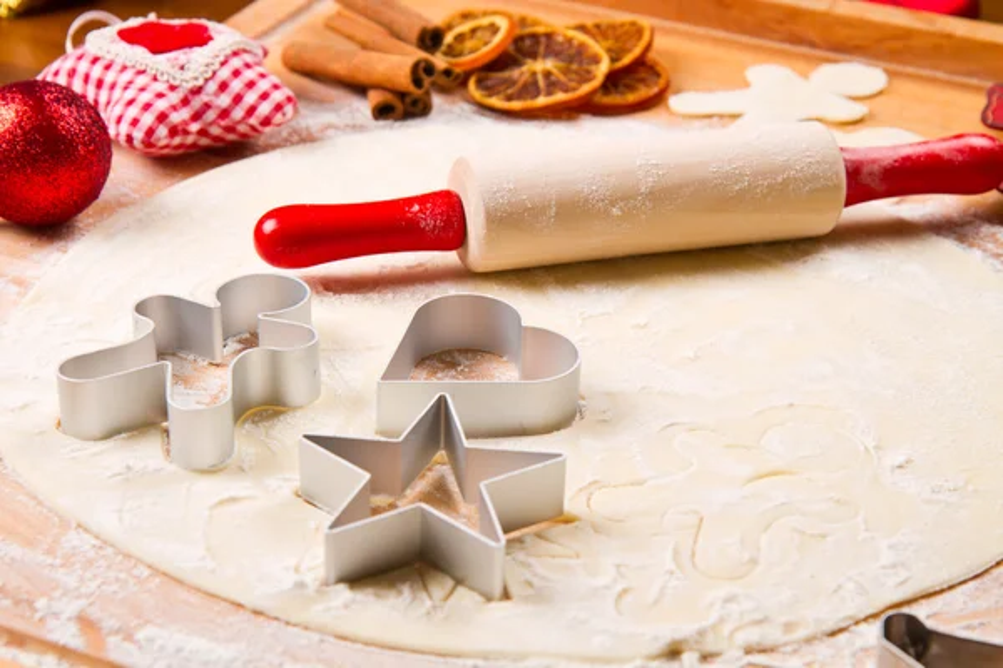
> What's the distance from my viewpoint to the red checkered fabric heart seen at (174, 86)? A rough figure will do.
Roughly 62 cm.
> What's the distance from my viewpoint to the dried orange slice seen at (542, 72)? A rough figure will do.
Roughly 67 cm.
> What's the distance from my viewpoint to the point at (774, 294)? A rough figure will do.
Roughly 58 cm.
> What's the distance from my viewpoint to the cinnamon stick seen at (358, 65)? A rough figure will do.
Roughly 67 cm.
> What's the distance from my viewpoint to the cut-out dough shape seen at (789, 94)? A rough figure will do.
Roughly 68 cm.
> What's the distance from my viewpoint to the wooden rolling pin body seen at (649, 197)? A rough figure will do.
Roughly 58 cm.
